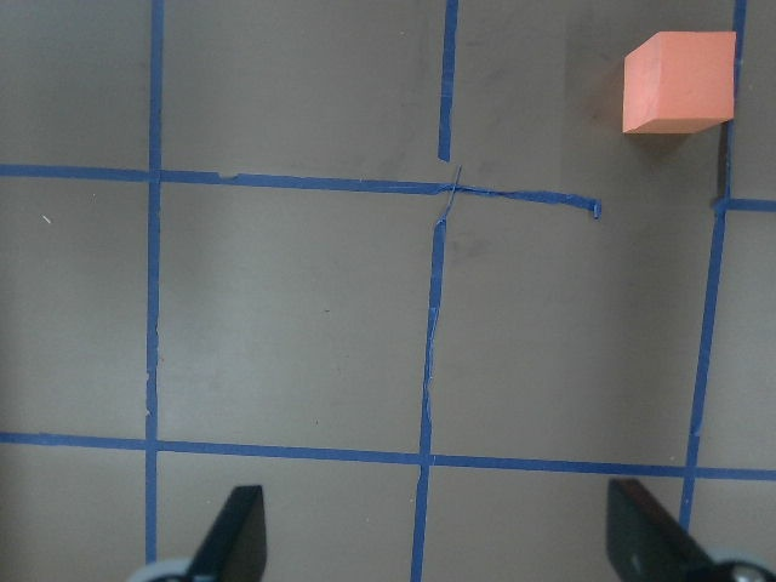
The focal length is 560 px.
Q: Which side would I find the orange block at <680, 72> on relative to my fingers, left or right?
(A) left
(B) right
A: B
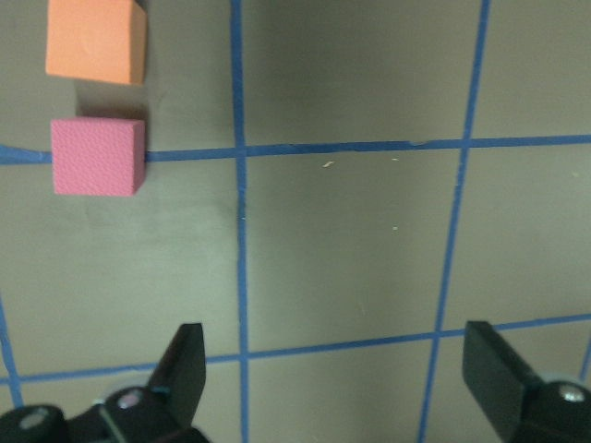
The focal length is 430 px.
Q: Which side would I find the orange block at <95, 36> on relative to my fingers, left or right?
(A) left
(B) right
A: A
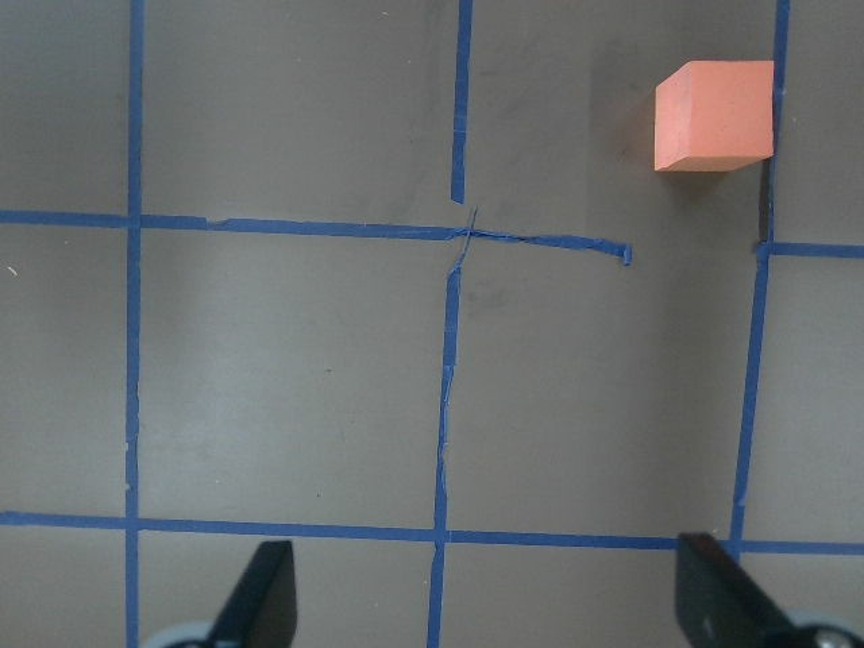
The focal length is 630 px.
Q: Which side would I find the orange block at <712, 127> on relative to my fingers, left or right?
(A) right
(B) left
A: A
